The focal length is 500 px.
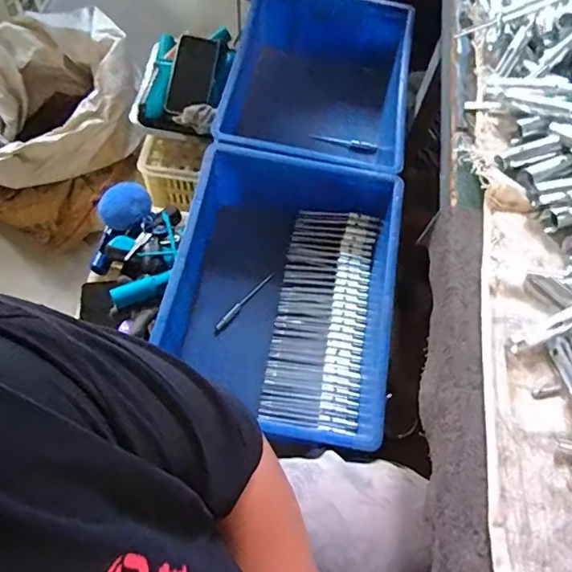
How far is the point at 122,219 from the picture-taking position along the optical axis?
0.776 metres

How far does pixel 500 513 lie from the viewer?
40.0 centimetres

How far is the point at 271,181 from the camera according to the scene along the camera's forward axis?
80.2 centimetres

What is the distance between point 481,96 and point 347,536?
512 mm

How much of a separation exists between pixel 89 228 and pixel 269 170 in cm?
52.2

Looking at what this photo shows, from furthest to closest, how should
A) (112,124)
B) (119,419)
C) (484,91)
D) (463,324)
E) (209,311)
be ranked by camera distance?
(112,124)
(209,311)
(484,91)
(463,324)
(119,419)

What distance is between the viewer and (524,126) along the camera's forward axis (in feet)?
1.855

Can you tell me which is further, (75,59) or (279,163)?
(75,59)

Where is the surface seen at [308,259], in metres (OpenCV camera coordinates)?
(0.035, -0.041, 0.802)

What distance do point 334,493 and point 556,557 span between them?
211 millimetres

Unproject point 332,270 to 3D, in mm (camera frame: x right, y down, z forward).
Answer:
(72, -24, 784)

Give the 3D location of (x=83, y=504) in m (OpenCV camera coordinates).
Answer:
(-0.079, 0.085, 0.197)

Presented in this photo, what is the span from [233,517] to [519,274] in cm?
34.6

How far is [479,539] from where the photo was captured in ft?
1.286

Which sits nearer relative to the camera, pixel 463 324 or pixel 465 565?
pixel 465 565

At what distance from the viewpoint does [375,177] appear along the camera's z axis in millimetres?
766

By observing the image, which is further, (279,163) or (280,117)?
(280,117)

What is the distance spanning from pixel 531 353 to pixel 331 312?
331 mm

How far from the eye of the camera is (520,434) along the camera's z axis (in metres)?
0.428

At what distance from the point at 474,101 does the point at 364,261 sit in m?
0.283

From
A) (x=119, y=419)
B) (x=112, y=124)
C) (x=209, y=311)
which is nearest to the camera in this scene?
(x=119, y=419)

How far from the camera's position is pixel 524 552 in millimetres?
392

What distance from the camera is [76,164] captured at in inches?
40.79
